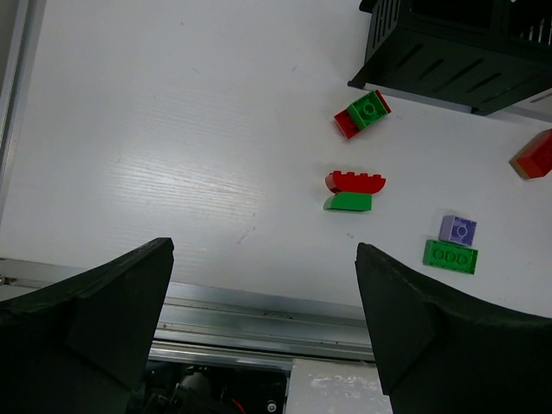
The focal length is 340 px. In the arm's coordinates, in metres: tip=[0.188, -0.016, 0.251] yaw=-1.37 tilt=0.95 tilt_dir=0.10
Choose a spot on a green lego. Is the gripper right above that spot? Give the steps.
Green lego: pixel (346, 202)
Going straight down, the gripper lands at: (243, 237)
Error right in the picture ≈ 0.112 m
Error up in the picture ≈ 0.040 m
Picture right, in the arm's axes = (cos(yaw), sin(yaw)) = (cos(-1.37), sin(-1.37)) = (0.199, -0.980)
Picture up, in the arm's axes = (-sin(yaw), cos(yaw)) = (0.980, 0.199)
Move = error right × picture right + error up × picture up = 0.112 × (0.199, -0.980) + 0.040 × (0.980, 0.199) = (0.061, -0.102) m
Target = tip + move = (0.188, -0.016) + (0.061, -0.102) = (0.249, -0.118) m
Length of the move = √(0.061² + (-0.102)²) = 0.119 m
Lined up (within 0.02 m)? 0.119 ≥ 0.02, so no
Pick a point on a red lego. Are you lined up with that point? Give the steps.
Red lego: pixel (338, 181)
Going straight down, the gripper lands at: (243, 237)
Error right in the picture ≈ 0.104 m
Error up in the picture ≈ 0.064 m
Picture right, in the arm's axes = (cos(yaw), sin(yaw)) = (cos(-1.37), sin(-1.37)) = (0.199, -0.980)
Picture up, in the arm's axes = (-sin(yaw), cos(yaw)) = (0.980, 0.199)
Move = error right × picture right + error up × picture up = 0.104 × (0.199, -0.980) + 0.064 × (0.980, 0.199) = (0.083, -0.089) m
Target = tip + move = (0.188, -0.016) + (0.083, -0.089) = (0.271, -0.105) m
Length of the move = √(0.083² + (-0.089)²) = 0.122 m
Lined up (within 0.02 m)? 0.122 ≥ 0.02, so no
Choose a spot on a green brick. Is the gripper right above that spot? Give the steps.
Green brick: pixel (442, 254)
Going straight down, the gripper lands at: (243, 237)
Error right in the picture ≈ 0.242 m
Error up in the picture ≈ -0.021 m
Picture right, in the arm's axes = (cos(yaw), sin(yaw)) = (cos(-1.37), sin(-1.37)) = (0.199, -0.980)
Picture up, in the arm's axes = (-sin(yaw), cos(yaw)) = (0.980, 0.199)
Move = error right × picture right + error up × picture up = 0.242 × (0.199, -0.980) + (-0.021) × (0.980, 0.199) = (0.028, -0.241) m
Target = tip + move = (0.188, -0.016) + (0.028, -0.241) = (0.216, -0.257) m
Length of the move = √(0.028² + (-0.241)²) = 0.243 m
Lined up (within 0.02 m)? 0.243 ≥ 0.02, so no
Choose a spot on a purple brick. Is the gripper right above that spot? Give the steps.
Purple brick: pixel (457, 228)
Going straight down, the gripper lands at: (243, 237)
Error right in the picture ≈ 0.254 m
Error up in the picture ≈ 0.011 m
Picture right, in the arm's axes = (cos(yaw), sin(yaw)) = (cos(-1.37), sin(-1.37)) = (0.199, -0.980)
Picture up, in the arm's axes = (-sin(yaw), cos(yaw)) = (0.980, 0.199)
Move = error right × picture right + error up × picture up = 0.254 × (0.199, -0.980) + 0.011 × (0.980, 0.199) = (0.061, -0.247) m
Target = tip + move = (0.188, -0.016) + (0.061, -0.247) = (0.249, -0.263) m
Length of the move = √(0.061² + (-0.247)²) = 0.254 m
Lined up (within 0.02 m)? 0.254 ≥ 0.02, so no
